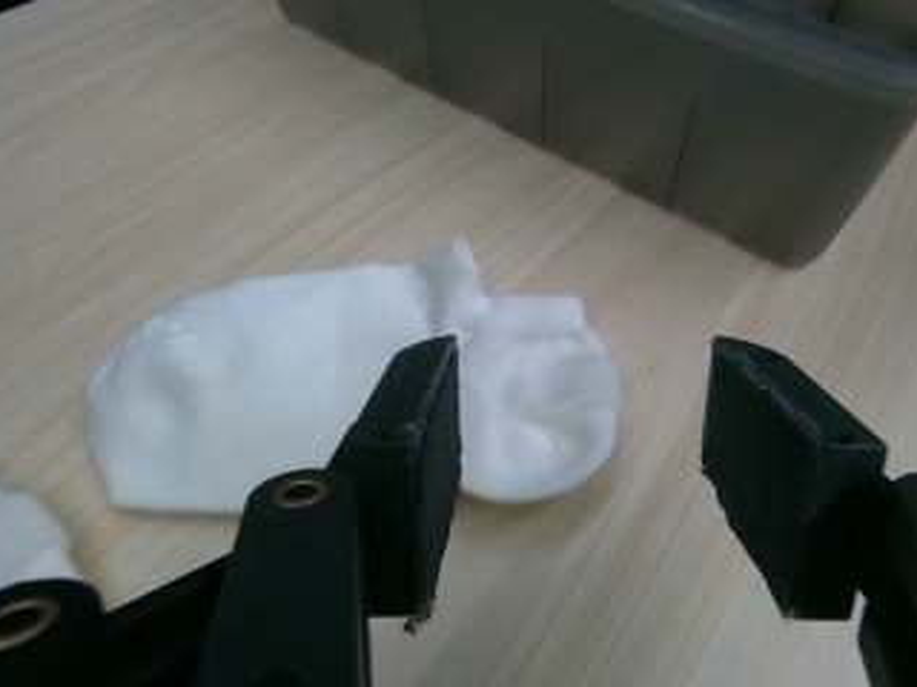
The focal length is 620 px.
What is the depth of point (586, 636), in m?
0.147
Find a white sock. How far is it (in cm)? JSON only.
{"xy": [227, 393], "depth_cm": 16.7}
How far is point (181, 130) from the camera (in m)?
0.252
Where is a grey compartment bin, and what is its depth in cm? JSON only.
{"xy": [737, 107], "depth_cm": 18.4}
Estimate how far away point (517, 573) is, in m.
0.154
